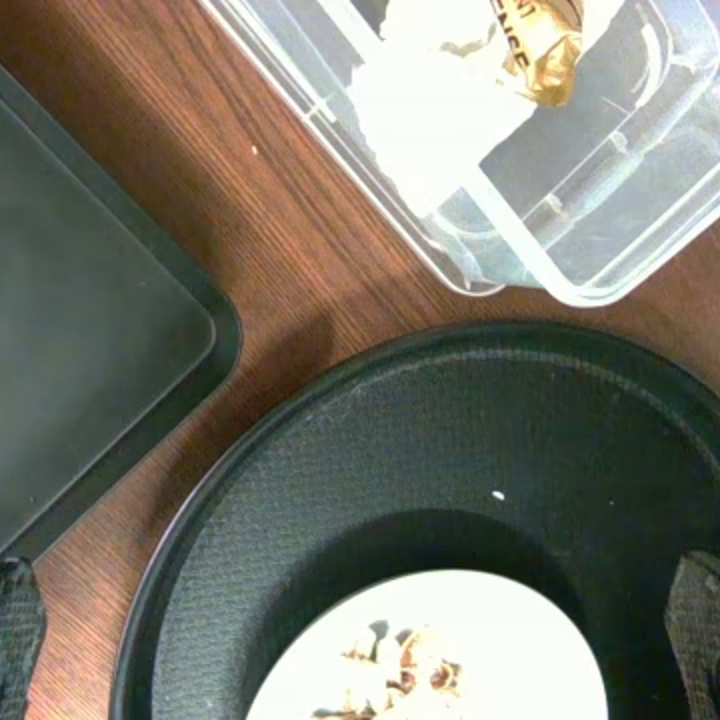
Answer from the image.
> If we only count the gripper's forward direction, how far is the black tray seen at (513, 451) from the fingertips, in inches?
8 in
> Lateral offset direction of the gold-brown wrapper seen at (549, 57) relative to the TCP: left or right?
right
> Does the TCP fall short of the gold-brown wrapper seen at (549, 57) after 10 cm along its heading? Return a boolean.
true
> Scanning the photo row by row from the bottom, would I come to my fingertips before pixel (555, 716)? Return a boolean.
false
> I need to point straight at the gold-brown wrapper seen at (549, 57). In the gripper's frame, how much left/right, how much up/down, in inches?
3 in to the right and 3 in up
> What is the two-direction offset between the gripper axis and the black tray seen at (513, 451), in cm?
8 cm to the right and 11 cm down
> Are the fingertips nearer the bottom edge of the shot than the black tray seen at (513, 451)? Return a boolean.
true
